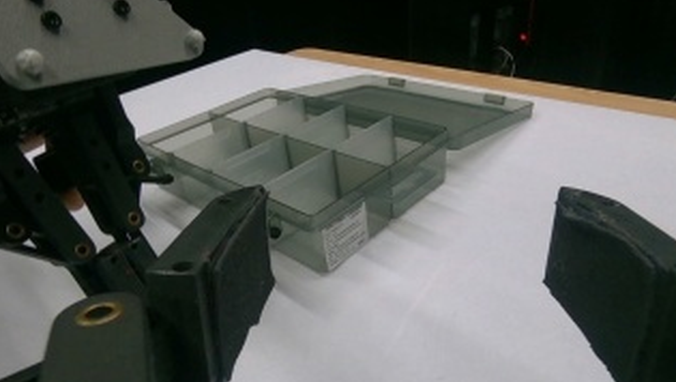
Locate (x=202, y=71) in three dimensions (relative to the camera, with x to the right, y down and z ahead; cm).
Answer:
(-18.1, -16.1, 65.1)

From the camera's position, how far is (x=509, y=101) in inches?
16.87

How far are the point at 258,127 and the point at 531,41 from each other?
1705 millimetres

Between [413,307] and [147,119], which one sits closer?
[413,307]

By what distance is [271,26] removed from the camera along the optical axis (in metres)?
1.28

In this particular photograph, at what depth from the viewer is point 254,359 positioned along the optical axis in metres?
0.22

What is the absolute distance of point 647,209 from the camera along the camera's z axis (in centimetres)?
27.6

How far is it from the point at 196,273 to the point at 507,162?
31.6cm

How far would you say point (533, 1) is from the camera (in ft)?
5.63

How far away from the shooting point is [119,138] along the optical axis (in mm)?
195

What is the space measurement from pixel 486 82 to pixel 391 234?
1.105 feet

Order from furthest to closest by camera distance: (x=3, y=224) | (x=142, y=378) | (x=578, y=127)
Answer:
(x=578, y=127)
(x=3, y=224)
(x=142, y=378)

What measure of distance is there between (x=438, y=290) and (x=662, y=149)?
0.23 meters

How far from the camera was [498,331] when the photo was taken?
0.694ft

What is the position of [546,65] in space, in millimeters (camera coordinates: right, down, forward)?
(785, -473, 1714)

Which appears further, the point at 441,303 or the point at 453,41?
the point at 453,41

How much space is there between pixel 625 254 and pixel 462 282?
0.569 ft

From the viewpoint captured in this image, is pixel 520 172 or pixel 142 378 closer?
pixel 142 378

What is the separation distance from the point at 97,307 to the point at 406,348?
0.539ft

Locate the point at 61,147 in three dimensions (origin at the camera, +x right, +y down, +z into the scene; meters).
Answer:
(-0.106, -0.017, 0.187)

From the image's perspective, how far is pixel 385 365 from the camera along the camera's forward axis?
204 mm

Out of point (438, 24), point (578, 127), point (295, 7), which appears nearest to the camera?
point (578, 127)

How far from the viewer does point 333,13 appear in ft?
4.49
